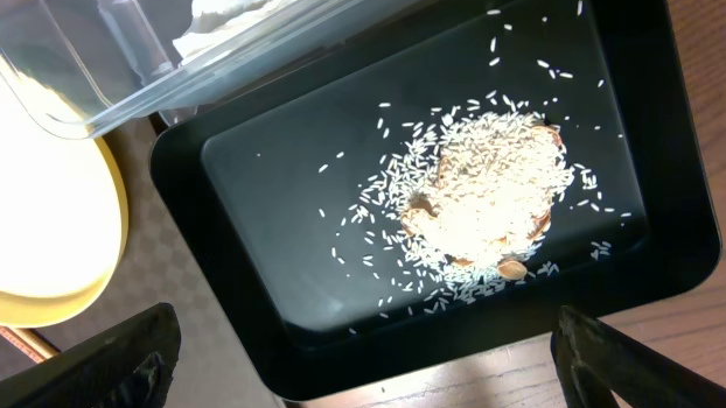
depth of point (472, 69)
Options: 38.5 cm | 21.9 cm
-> 21.9 cm
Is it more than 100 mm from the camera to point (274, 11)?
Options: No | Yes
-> Yes
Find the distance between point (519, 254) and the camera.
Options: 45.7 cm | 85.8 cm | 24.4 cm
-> 24.4 cm
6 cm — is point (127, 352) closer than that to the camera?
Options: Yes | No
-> No
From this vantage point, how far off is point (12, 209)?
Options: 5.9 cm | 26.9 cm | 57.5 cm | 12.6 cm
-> 26.9 cm
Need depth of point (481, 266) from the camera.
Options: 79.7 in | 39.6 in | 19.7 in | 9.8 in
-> 9.8 in
